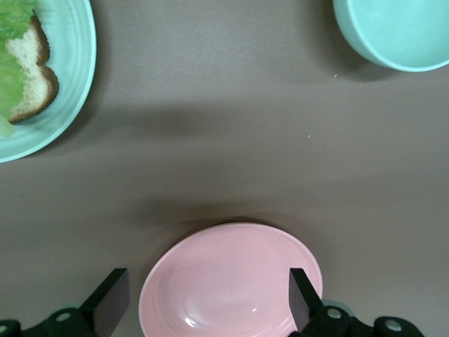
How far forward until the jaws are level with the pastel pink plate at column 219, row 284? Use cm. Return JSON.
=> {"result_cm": 13.5}
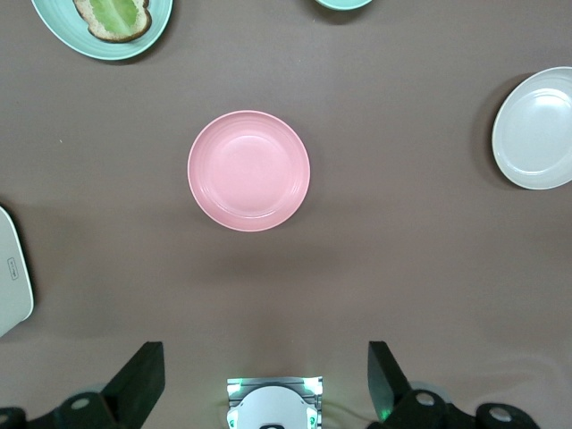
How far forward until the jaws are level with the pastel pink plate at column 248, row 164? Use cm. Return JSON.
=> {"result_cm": 43.0}
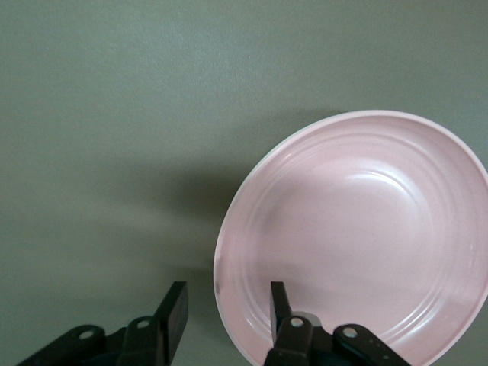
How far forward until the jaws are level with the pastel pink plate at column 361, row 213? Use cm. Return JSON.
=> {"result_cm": 5.1}
